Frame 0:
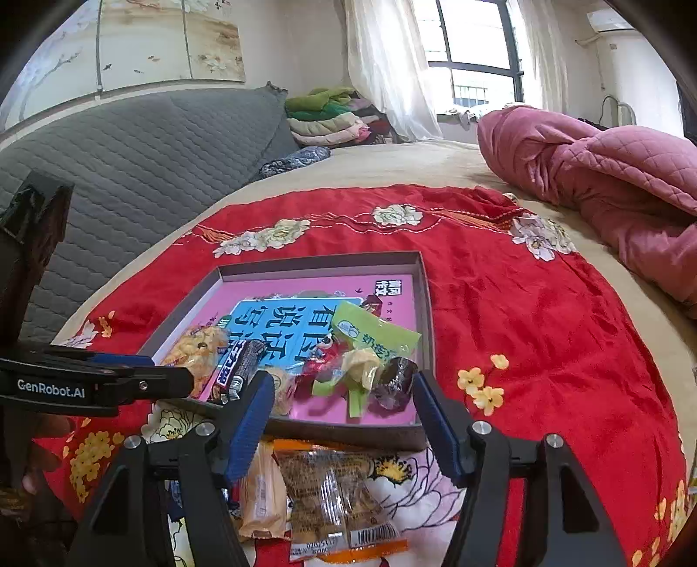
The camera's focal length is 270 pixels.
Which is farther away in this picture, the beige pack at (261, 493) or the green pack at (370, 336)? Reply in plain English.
In this photo, of the beige pack at (261, 493) and the green pack at (370, 336), the more distant one is the green pack.
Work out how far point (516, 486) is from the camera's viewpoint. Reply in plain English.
The estimated depth of point (516, 486) from the camera is 113 millimeters.
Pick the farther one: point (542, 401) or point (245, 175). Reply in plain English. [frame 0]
Of the two, point (542, 401) and point (245, 175), the farther is point (245, 175).
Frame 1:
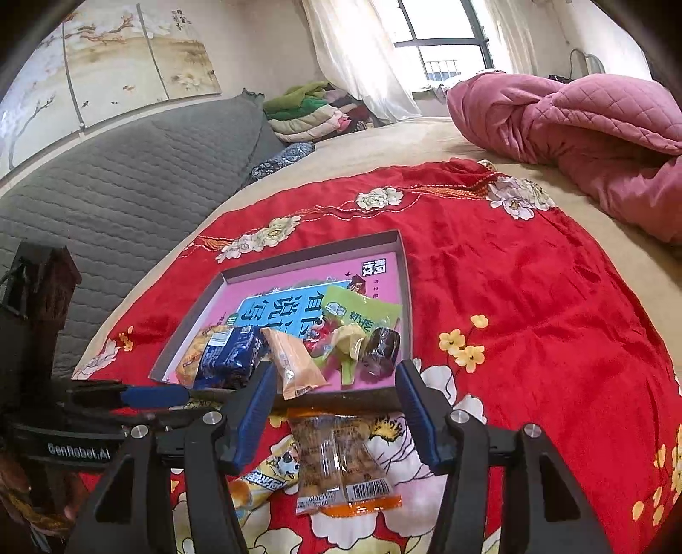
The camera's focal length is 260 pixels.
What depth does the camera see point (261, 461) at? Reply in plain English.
The camera is separated from point (261, 461) by 177 millimeters.
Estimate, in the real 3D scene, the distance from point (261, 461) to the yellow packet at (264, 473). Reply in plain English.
The distance from point (261, 461) to the yellow packet at (264, 473) is 25 millimeters.
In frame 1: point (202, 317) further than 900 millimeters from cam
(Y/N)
N
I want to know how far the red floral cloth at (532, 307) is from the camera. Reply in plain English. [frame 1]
The camera sees the red floral cloth at (532, 307) at a depth of 207 millimeters.
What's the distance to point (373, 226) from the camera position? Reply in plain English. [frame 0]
Along the camera's viewing axis, point (373, 226) is 447 millimeters out.
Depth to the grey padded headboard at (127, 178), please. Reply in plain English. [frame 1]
In camera coordinates, the grey padded headboard at (127, 178) has a depth of 622 millimeters.
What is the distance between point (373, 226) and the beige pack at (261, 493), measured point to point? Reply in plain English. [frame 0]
The beige pack at (261, 493) lies at a distance from point (373, 226) of about 419 millimeters.
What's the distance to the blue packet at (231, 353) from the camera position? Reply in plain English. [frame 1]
The blue packet at (231, 353) sits 219 millimeters from the camera.
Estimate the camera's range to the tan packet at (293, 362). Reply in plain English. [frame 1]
The camera is separated from the tan packet at (293, 362) by 190 millimeters.
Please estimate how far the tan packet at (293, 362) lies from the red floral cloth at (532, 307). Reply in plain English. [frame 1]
Taking depth into account, the tan packet at (293, 362) and the red floral cloth at (532, 307) are 229 millimeters apart.
